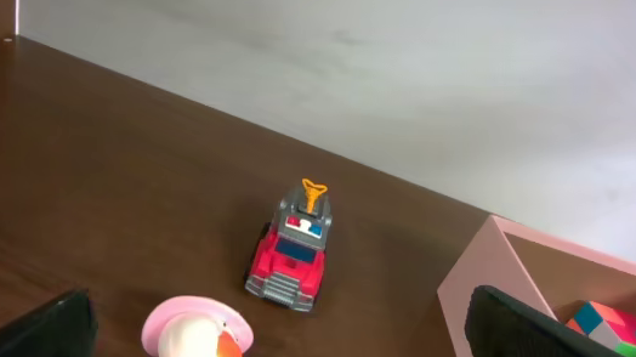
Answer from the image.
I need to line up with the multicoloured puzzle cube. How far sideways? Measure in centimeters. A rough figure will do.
right 30 centimeters
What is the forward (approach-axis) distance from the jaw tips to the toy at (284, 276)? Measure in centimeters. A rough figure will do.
about 17 centimeters
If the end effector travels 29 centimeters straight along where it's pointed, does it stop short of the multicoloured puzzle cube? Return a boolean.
false
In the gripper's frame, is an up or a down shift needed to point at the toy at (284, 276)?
down
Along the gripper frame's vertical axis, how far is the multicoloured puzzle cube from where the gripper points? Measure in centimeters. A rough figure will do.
down 21 centimeters
